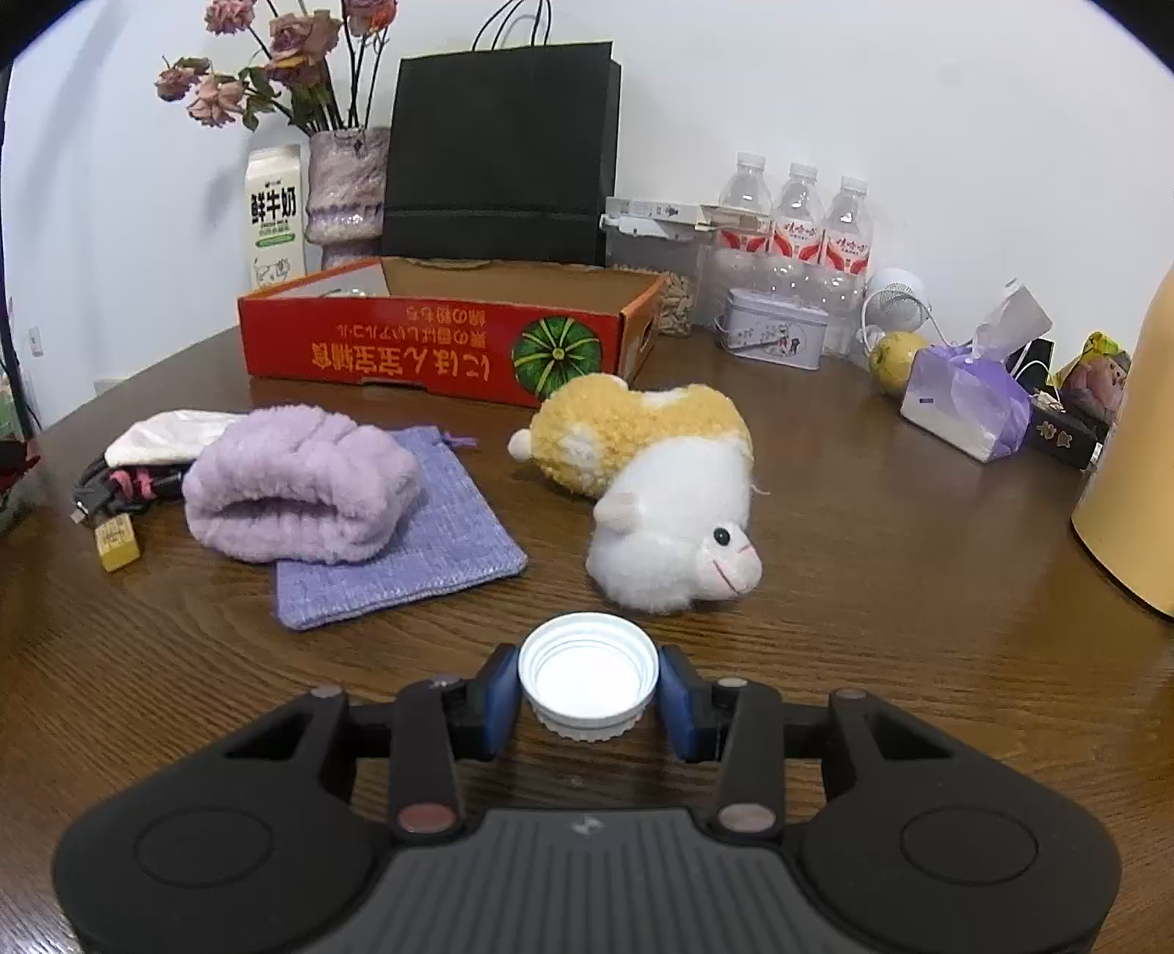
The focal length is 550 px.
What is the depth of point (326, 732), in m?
0.073
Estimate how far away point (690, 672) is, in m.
0.118
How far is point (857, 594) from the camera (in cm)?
22.5
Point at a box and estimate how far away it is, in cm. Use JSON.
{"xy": [507, 332], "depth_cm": 33.3}
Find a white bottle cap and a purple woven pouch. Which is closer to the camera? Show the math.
White bottle cap: at (588, 671), depth ≈ 12.7 cm
Purple woven pouch: at (450, 544), depth ≈ 22.3 cm
Depths: 12.7 < 22.3
Closer to the camera: white bottle cap
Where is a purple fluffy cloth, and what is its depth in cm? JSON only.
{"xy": [299, 481], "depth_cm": 18.2}
